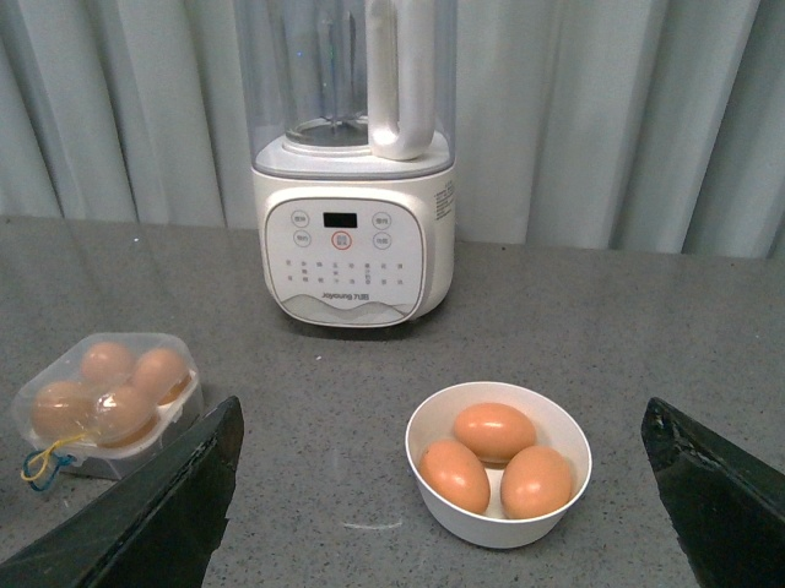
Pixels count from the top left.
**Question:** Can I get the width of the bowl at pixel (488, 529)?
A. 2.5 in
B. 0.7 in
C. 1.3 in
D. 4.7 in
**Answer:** D

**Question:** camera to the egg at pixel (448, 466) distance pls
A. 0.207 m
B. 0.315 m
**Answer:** B

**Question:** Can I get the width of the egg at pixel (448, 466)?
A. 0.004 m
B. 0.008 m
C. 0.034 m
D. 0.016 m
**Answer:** C

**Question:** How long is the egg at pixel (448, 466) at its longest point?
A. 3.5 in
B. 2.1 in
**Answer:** B

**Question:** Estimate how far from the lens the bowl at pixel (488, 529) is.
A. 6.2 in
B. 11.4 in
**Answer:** B

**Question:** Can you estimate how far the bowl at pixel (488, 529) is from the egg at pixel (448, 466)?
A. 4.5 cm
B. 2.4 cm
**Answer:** A

